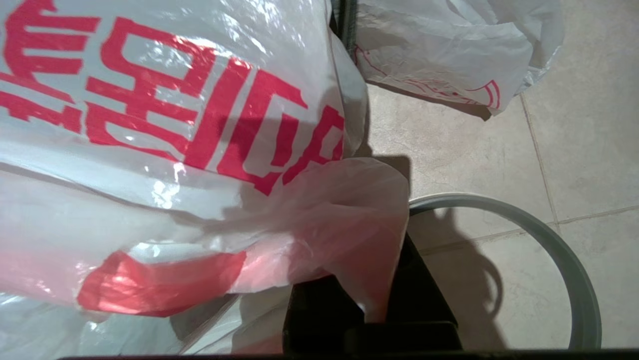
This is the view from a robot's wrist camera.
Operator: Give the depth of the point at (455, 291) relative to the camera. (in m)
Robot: I'd say 0.336 metres.
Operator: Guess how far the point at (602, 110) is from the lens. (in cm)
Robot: 30.7 centimetres from the camera.
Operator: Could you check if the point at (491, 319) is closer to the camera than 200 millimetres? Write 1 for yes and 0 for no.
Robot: 0
